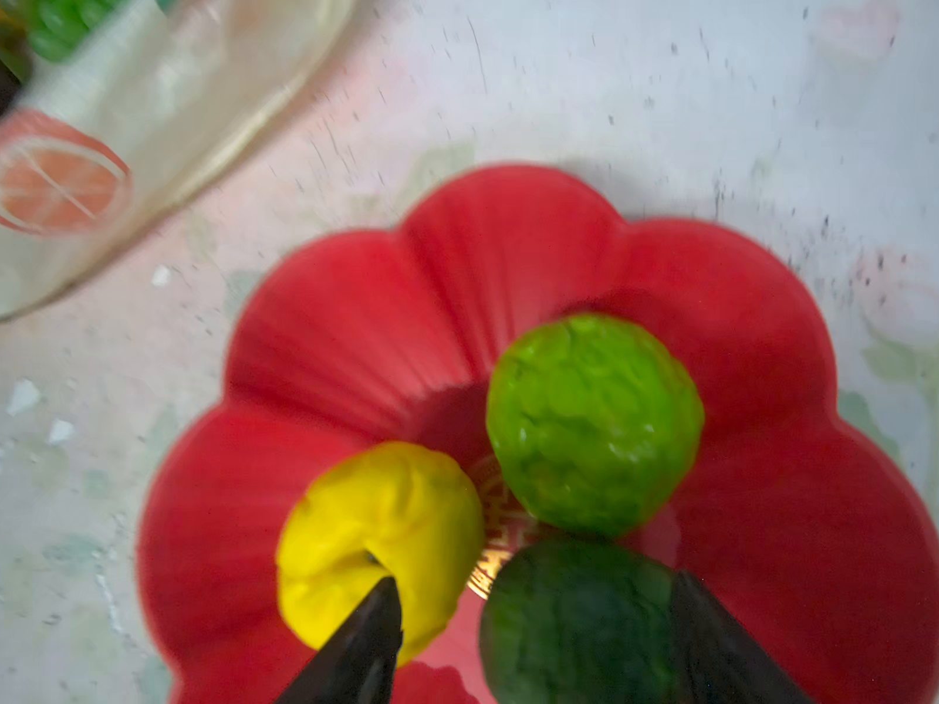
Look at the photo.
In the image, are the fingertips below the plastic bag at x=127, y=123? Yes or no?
yes
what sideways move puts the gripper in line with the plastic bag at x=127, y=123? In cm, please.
left 16.7 cm
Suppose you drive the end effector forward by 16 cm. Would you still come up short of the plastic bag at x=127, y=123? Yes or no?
no
